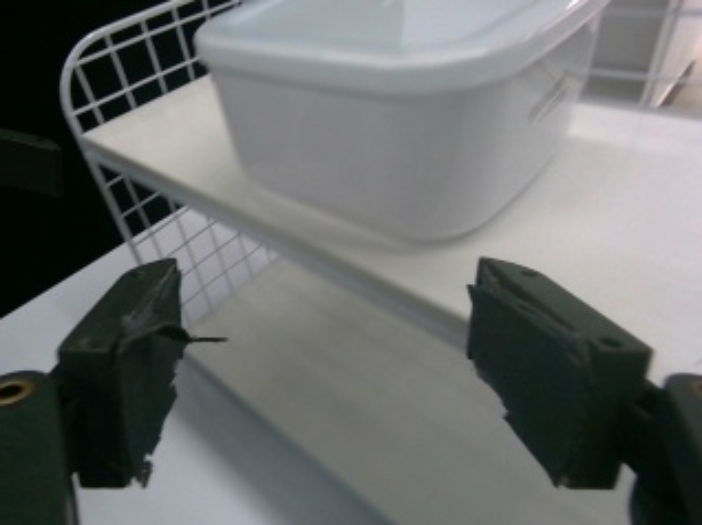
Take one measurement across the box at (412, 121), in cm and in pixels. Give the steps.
True size ≈ 12.7 cm
Edges: (226, 121), (568, 121)
Apparent size = 568 - 226 = 342 px
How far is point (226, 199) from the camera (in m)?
0.206
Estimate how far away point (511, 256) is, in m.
0.152
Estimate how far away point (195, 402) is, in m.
0.376
